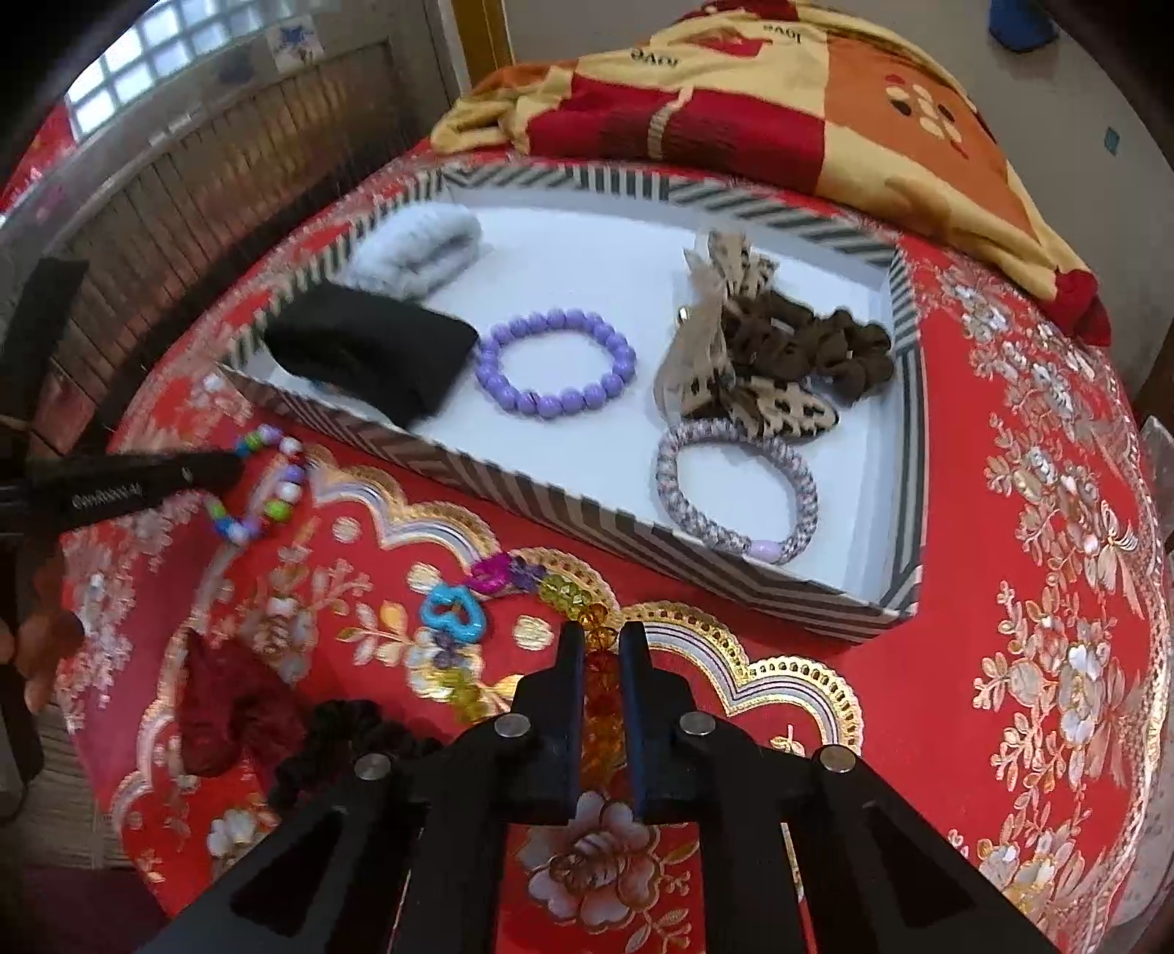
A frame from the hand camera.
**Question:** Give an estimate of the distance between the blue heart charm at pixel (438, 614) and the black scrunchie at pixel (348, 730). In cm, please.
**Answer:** roughly 5 centimeters

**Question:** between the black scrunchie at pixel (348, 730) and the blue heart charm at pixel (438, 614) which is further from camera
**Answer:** the blue heart charm

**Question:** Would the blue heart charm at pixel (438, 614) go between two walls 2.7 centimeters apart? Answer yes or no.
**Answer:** yes

